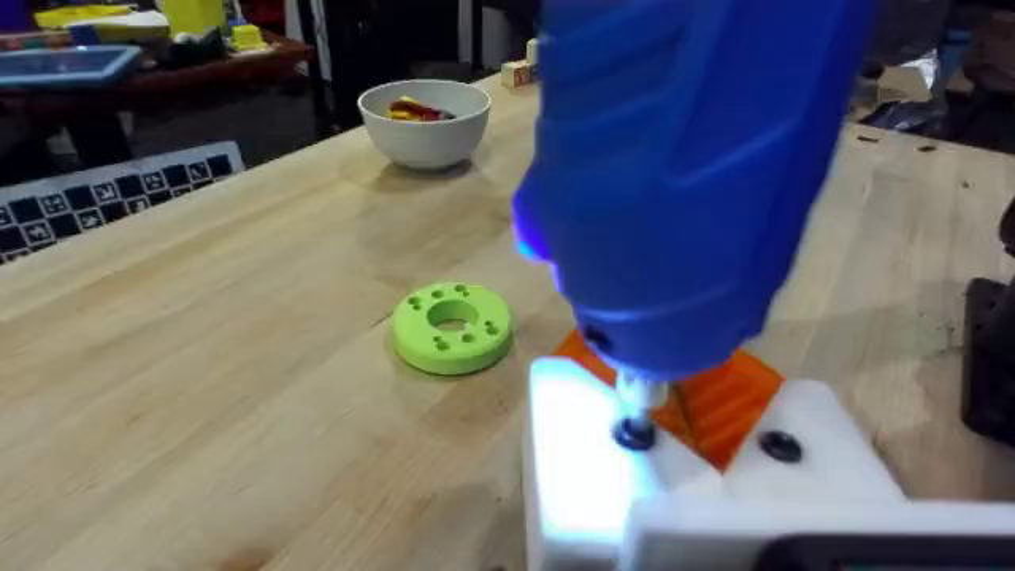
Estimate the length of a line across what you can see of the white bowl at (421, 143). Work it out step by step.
True size ≈ 13.1 cm
Endpoints: (365, 124), (486, 124)
Apparent size = 486 - 365 = 121 px
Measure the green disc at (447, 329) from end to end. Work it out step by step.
True size ≈ 8.5 cm
Endpoints: (394, 329), (511, 329)
Apparent size = 511 - 394 = 117 px
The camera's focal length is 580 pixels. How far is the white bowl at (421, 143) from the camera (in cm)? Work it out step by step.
Distance = focal length · true size / apparent size = 580 · 13.1 / 121 = 62.8 cm
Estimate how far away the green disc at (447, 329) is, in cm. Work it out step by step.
Distance = focal length · true size / apparent size = 580 · 8.5 / 117 = 42.1 cm
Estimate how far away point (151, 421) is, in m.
0.368
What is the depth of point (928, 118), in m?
1.000
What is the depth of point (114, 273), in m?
0.496
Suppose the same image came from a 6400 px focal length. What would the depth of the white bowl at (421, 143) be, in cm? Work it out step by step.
Distance = focal length · true size / apparent size = 6400 · 13.1 / 121 = 692.9 cm
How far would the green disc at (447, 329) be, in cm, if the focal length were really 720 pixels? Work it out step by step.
Distance = focal length · true size / apparent size = 720 · 8.5 / 117 = 52.3 cm
